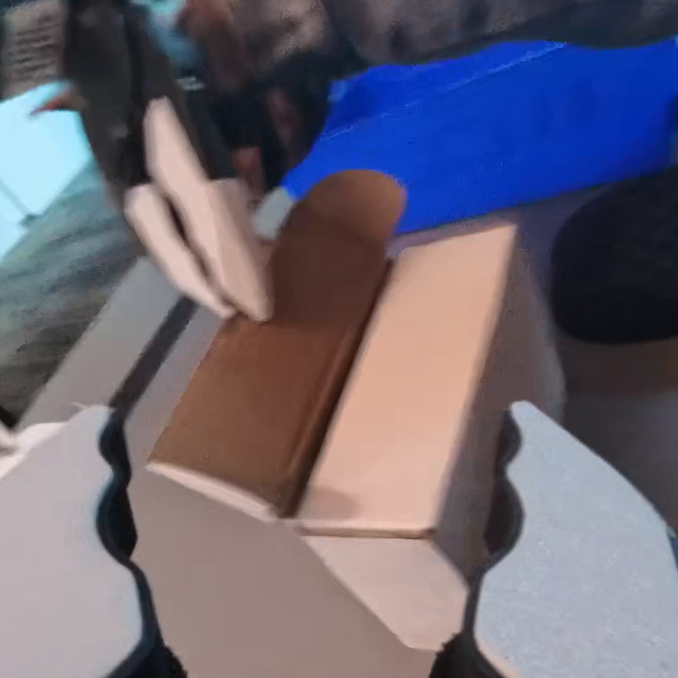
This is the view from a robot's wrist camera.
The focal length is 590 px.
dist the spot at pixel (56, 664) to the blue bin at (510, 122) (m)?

0.423 m

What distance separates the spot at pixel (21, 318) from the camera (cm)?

337.5 cm

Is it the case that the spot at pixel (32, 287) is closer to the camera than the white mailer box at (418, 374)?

Nope

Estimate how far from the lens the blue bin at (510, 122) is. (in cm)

42.3 cm

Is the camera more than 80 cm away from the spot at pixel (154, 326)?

Nope

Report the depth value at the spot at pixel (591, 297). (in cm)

34.0 cm

